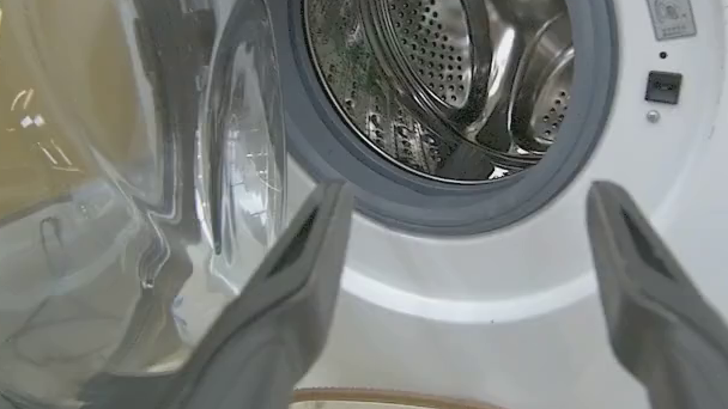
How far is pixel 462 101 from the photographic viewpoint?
866 mm

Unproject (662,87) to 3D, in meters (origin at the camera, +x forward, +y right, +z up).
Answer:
(0.370, 0.201, 0.079)

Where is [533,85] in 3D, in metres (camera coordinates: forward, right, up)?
(0.800, 0.238, 0.169)

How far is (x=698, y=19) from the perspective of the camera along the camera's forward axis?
1.114 ft

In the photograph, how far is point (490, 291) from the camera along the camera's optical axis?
0.520 m

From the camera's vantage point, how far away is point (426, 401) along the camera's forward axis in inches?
22.89

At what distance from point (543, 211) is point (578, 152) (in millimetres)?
63

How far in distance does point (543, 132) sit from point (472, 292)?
36.4 cm

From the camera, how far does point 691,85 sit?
359mm

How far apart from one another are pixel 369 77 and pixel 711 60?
1.834ft

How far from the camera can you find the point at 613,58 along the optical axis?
0.381m

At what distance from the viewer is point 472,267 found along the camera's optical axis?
52.2cm

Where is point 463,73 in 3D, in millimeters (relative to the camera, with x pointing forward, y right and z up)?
(846, 146, 193)

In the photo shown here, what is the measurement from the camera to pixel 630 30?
0.367 metres

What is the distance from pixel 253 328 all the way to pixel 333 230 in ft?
0.076

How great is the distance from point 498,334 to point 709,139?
0.825 feet

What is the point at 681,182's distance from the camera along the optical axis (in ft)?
1.259
